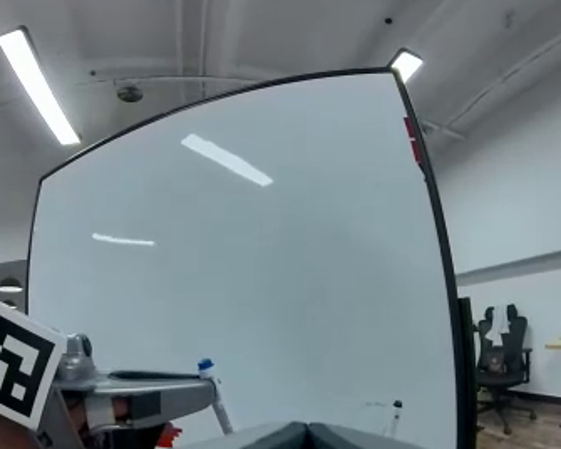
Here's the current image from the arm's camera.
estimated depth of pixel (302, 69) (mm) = 2431
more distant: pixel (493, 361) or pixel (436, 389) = pixel (493, 361)
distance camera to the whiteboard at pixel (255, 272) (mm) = 485
